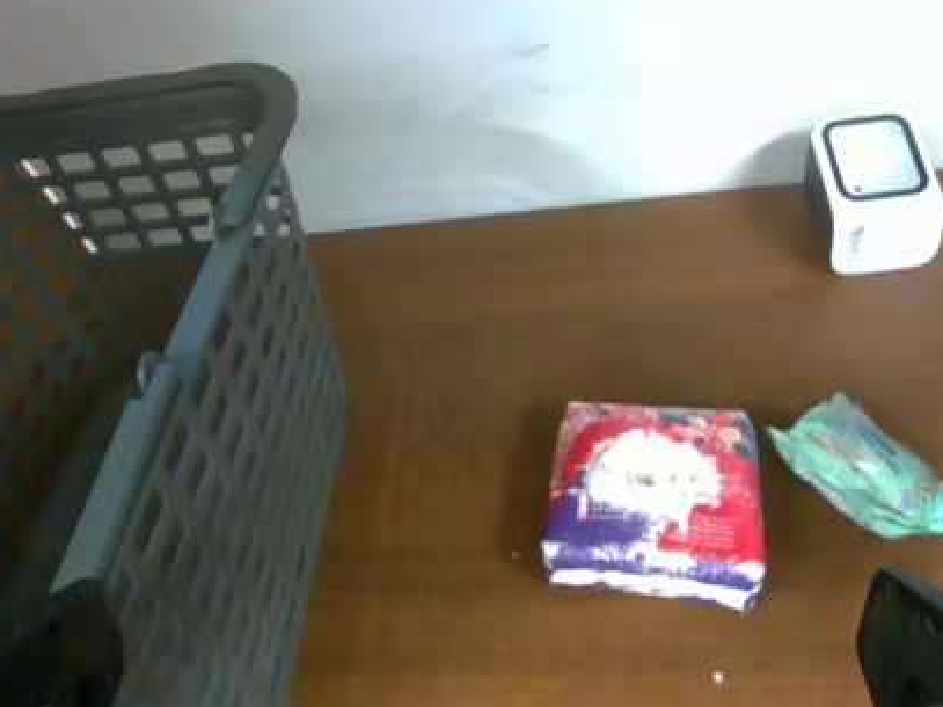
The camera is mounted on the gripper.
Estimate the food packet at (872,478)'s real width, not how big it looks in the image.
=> Roughly 5.5 centimetres.
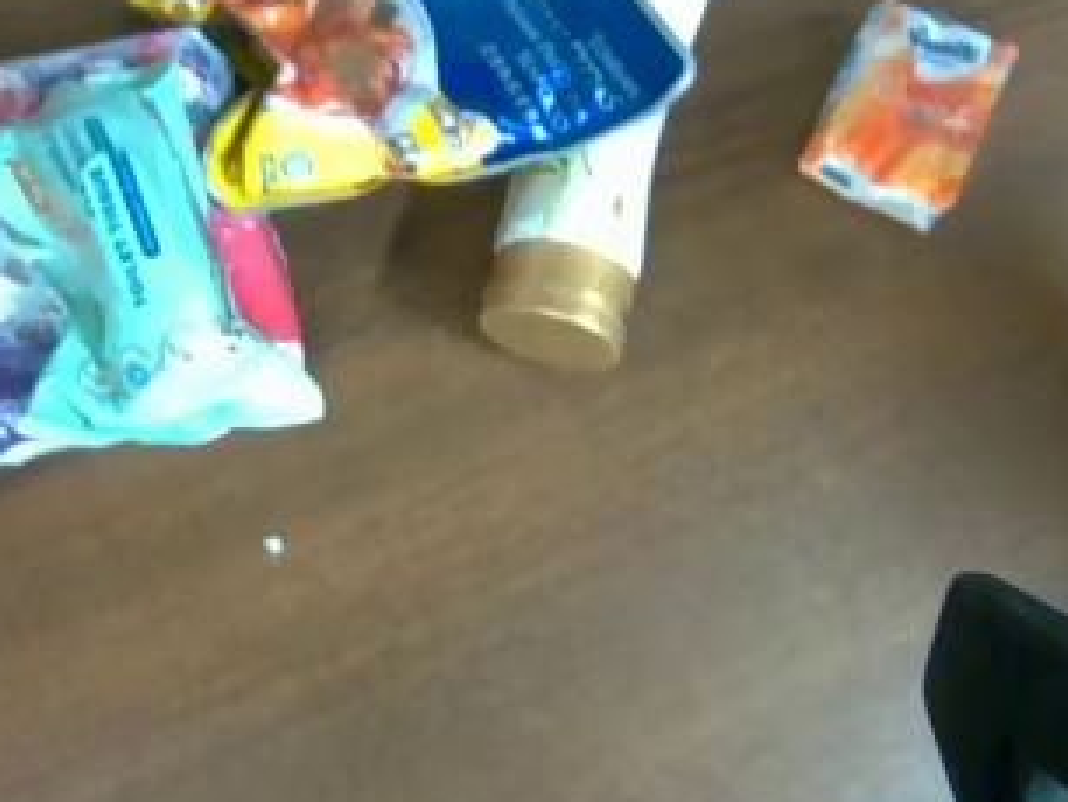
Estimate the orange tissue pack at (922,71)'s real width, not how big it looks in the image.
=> Roughly 5.3 centimetres.
